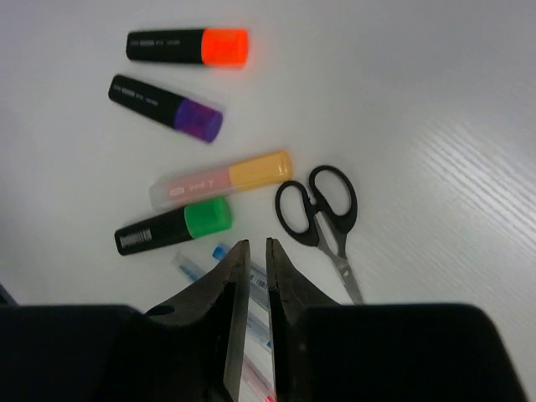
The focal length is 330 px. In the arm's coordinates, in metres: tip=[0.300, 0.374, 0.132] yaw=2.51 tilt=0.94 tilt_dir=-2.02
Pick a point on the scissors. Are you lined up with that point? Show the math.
Scissors: pixel (341, 224)
Going straight down, the gripper lands at: (296, 235)
Gap right in the picture ≈ 0.033 m
Gap up in the picture ≈ 0.008 m
Picture right, in the arm's axes = (cos(yaw), sin(yaw)) = (cos(2.51), sin(2.51)) = (-0.807, 0.590)
Picture up, in the arm's axes = (-sin(yaw), cos(yaw)) = (-0.590, -0.807)
Move = gap right × picture right + gap up × picture up = 0.033 × (-0.807, 0.590) + 0.008 × (-0.590, -0.807) = (-0.031, 0.013) m
Target = tip + move = (0.300, 0.374) + (-0.031, 0.013) = (0.269, 0.387) m
Distance to move = √((-0.031)² + 0.013²) = 0.034 m
Lined up (within 0.02 m)? 0.034 ≥ 0.02, so no
